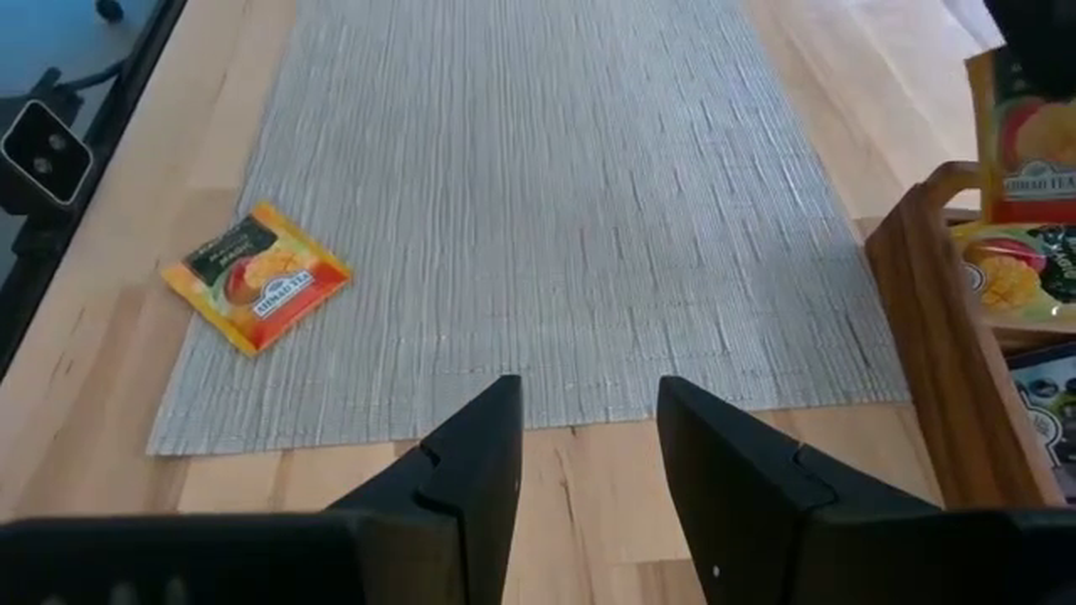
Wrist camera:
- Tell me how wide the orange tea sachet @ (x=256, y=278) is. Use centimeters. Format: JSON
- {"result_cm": 6.4}
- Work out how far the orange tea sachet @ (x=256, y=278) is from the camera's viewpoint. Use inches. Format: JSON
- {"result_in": 11.1}
